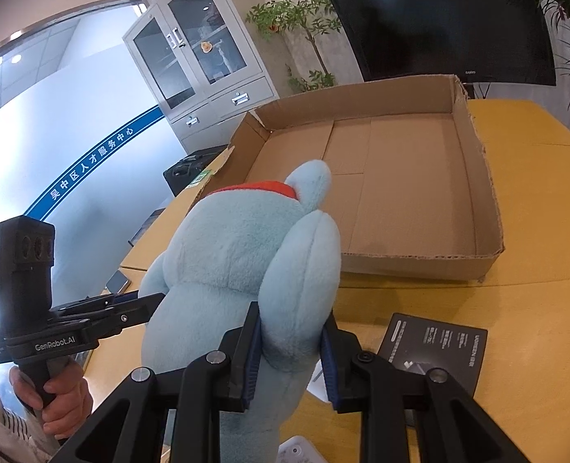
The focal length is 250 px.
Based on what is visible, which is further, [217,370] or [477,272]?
[477,272]

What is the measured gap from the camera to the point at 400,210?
33.5 cm

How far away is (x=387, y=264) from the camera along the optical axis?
24.4cm

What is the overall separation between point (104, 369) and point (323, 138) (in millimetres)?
686

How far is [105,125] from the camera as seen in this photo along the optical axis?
116.3cm

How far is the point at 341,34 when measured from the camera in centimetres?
110.6

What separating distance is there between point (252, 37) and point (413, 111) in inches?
40.15

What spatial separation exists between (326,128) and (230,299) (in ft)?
1.494

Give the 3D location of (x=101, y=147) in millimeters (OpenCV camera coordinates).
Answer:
(-1103, -518, 1160)

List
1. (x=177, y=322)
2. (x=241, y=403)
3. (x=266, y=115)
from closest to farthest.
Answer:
(x=241, y=403) < (x=177, y=322) < (x=266, y=115)

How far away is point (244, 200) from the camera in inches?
5.98

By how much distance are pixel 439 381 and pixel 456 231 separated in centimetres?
27.9

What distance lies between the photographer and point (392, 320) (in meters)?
0.223

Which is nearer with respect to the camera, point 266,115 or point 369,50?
point 266,115

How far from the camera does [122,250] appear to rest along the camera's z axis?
1449 mm

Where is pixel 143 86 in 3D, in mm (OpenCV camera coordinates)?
(-989, -1015, 1339)

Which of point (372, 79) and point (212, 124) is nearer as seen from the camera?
point (372, 79)

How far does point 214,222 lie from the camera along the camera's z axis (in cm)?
14.6

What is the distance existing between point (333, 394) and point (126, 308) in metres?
0.148

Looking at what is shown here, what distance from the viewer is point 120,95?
1.206 metres

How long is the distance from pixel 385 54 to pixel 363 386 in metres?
1.333

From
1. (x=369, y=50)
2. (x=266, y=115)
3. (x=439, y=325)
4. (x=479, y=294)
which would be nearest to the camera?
(x=439, y=325)

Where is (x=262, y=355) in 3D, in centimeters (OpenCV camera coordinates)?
(-1.1, 5.9, 10.9)
